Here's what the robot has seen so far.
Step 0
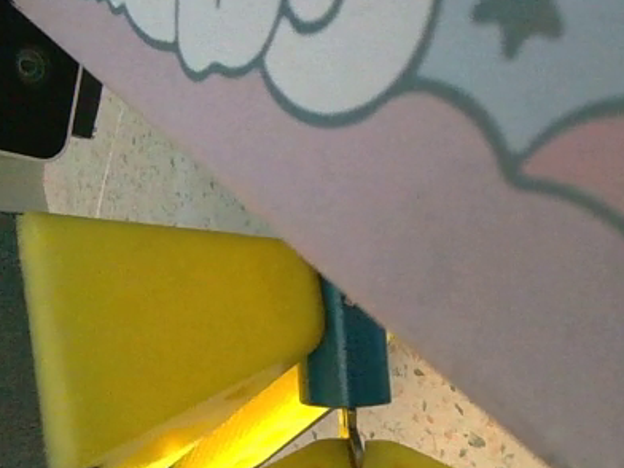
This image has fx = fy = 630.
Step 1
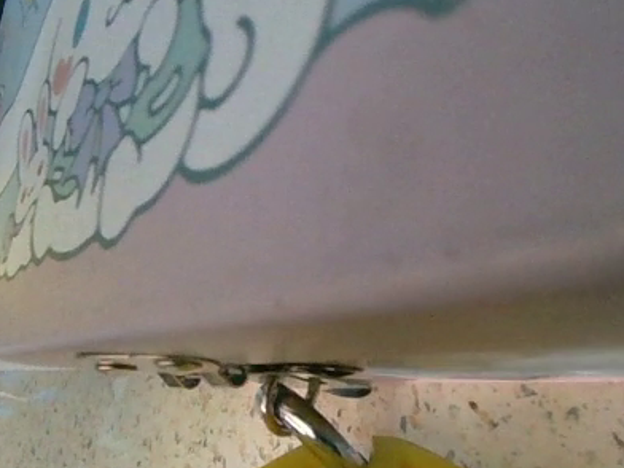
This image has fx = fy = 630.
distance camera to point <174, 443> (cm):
19.2
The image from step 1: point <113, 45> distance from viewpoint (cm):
7.8
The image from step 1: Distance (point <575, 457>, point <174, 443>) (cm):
13.2
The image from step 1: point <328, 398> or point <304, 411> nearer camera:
point <304, 411>
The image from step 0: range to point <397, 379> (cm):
15.2
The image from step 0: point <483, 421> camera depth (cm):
13.0
